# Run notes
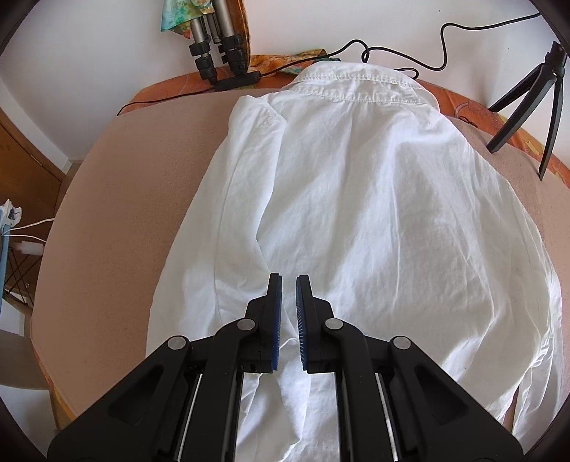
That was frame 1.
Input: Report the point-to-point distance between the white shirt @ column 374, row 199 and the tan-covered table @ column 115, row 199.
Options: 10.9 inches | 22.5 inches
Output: 10.9 inches
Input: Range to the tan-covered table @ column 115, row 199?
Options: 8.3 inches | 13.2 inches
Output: 8.3 inches
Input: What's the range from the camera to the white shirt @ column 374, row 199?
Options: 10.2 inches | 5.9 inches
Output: 5.9 inches
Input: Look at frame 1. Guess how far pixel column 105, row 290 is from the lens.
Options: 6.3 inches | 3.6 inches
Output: 6.3 inches
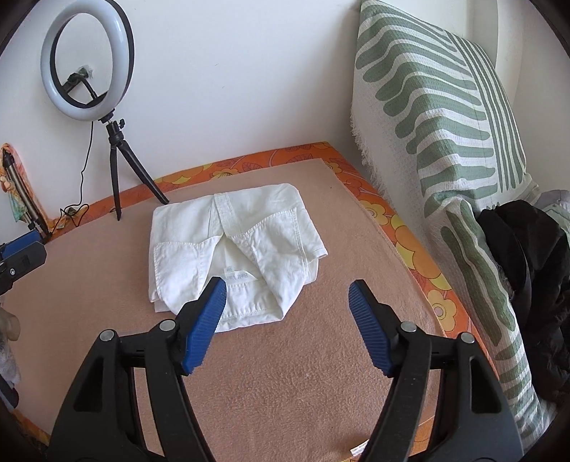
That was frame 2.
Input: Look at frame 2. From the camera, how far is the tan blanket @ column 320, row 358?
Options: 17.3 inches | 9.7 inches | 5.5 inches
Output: 9.7 inches
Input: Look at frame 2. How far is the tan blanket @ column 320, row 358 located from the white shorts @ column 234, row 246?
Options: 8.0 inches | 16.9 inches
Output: 8.0 inches
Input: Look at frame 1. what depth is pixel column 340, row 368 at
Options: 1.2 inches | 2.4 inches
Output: 2.4 inches
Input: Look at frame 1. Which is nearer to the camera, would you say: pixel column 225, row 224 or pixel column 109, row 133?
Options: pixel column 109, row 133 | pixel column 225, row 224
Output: pixel column 225, row 224
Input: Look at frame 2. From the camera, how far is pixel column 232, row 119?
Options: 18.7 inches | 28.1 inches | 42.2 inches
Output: 18.7 inches
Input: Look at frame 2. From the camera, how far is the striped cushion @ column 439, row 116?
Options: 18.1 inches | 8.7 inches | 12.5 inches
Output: 12.5 inches
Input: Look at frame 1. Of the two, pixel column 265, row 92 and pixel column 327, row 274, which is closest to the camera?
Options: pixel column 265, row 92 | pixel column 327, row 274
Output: pixel column 327, row 274
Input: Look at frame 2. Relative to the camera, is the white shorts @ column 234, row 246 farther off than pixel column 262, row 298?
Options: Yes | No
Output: Yes
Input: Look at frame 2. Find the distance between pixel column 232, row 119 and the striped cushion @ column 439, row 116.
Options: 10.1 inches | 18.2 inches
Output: 18.2 inches
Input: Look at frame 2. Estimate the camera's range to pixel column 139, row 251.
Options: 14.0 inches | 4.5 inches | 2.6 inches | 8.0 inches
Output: 14.0 inches
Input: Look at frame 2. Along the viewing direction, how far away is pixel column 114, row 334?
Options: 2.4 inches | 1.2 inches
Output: 2.4 inches
